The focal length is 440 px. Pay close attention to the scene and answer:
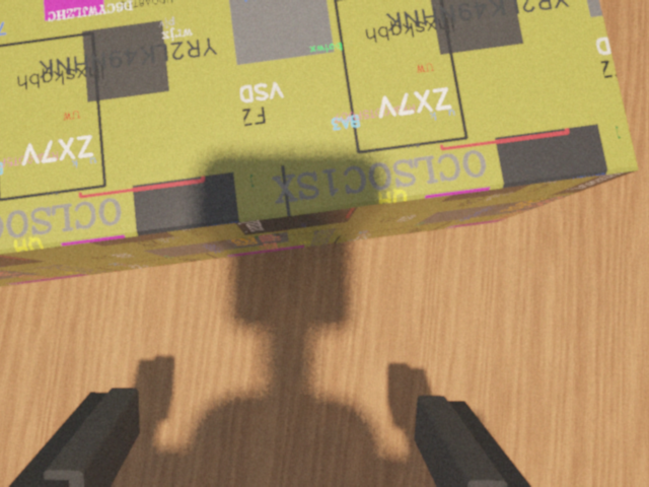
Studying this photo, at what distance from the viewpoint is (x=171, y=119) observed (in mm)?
92

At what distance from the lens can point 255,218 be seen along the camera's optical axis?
9.1 centimetres

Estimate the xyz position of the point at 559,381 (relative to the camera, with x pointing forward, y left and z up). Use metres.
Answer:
(0.158, -0.078, -0.047)

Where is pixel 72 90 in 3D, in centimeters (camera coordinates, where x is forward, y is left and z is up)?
(9.1, 5.5, 3.3)

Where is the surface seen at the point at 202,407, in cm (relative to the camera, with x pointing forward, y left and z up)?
(14.8, 4.2, -5.6)

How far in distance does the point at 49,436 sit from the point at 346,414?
10.2 cm

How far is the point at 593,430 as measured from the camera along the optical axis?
0.514 ft

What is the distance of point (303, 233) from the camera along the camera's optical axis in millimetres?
122

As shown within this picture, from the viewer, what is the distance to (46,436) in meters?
0.144

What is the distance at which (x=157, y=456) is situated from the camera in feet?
0.478

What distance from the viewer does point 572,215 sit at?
165 millimetres

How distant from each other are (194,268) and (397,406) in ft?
0.277

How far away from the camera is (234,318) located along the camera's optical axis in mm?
153

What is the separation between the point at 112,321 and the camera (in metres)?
0.150

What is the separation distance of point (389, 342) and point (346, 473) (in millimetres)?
46
